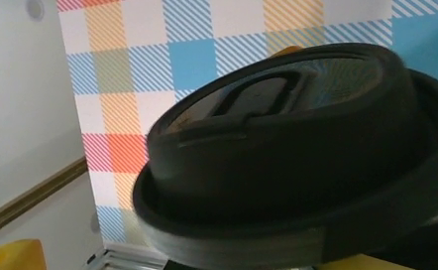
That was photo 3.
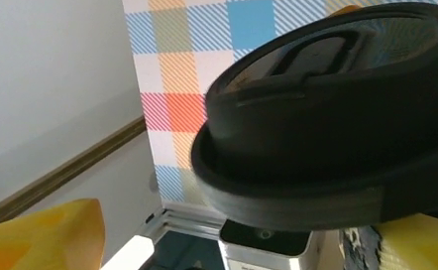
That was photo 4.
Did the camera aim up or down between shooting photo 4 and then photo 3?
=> up
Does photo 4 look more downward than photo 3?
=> yes
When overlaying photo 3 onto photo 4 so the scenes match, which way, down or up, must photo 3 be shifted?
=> up
